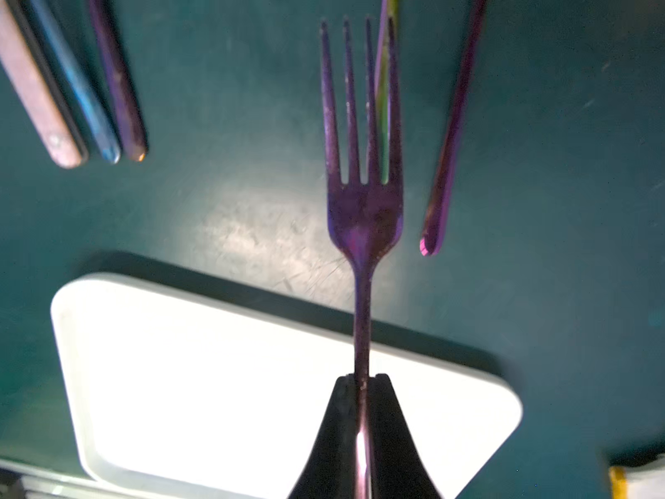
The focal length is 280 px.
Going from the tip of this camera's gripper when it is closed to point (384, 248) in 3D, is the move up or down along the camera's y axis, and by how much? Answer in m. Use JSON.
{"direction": "up", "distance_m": 0.049}

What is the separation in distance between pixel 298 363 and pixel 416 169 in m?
0.142

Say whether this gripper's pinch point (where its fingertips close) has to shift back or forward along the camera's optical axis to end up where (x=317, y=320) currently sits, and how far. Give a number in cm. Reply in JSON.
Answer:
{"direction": "forward", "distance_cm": 8.8}

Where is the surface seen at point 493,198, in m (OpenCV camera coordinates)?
(0.084, -0.025, 0.139)

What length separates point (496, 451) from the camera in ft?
0.747

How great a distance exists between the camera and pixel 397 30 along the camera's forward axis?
0.113 meters

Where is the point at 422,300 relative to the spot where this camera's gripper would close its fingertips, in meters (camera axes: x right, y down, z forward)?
(0.043, -0.019, 0.074)

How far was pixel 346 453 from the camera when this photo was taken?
65mm

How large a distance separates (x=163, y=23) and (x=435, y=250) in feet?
0.527

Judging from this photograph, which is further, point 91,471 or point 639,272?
point 91,471

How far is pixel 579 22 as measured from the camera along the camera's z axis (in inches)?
4.13

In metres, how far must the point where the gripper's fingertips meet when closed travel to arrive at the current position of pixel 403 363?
0.104

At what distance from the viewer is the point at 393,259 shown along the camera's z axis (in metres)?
0.159

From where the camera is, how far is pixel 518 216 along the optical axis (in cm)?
14.2

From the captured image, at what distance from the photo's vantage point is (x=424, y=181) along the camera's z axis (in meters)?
0.138

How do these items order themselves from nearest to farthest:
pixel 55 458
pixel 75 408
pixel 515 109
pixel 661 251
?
pixel 515 109 < pixel 661 251 < pixel 75 408 < pixel 55 458

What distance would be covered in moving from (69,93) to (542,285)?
0.260m

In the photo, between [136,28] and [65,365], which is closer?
[136,28]

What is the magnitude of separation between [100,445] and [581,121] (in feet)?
1.315

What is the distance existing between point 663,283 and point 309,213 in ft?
0.691

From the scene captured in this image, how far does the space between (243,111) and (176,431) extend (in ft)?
0.799

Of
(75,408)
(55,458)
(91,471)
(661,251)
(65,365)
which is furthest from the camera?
(55,458)

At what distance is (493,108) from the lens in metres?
0.121

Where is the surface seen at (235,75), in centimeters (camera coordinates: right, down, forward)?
(-4.3, -7.3, 12.7)

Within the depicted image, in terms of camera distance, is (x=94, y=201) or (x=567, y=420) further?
(x=567, y=420)

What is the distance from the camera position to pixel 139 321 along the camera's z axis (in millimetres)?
192

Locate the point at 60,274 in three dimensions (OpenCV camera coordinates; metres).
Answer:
(-0.164, 0.014, 0.184)
